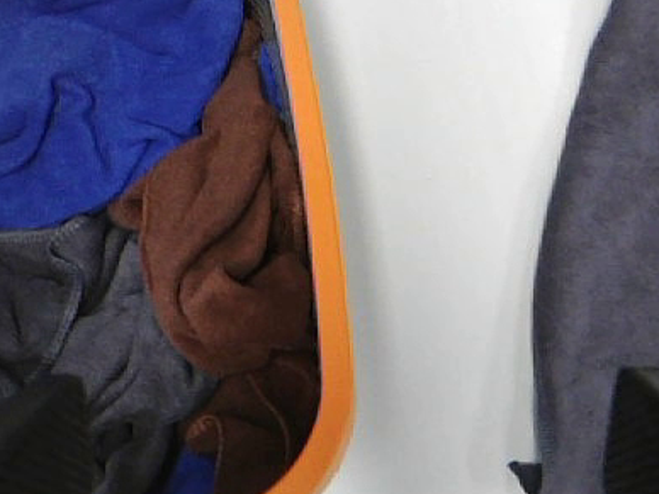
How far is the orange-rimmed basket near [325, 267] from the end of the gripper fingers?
It's 14.9 centimetres.
